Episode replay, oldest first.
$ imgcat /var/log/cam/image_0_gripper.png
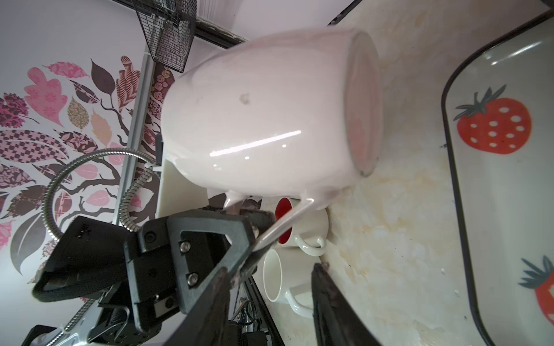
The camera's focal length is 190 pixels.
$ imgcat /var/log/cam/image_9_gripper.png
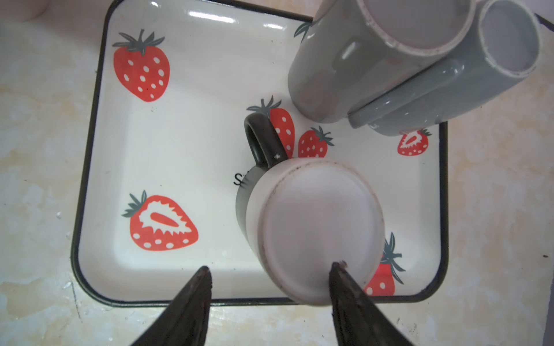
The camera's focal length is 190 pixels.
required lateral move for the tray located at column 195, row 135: left
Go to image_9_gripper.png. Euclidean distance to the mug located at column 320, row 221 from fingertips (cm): 3.6
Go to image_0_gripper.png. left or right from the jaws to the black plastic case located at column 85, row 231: left
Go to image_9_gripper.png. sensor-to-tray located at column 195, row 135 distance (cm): 18.9
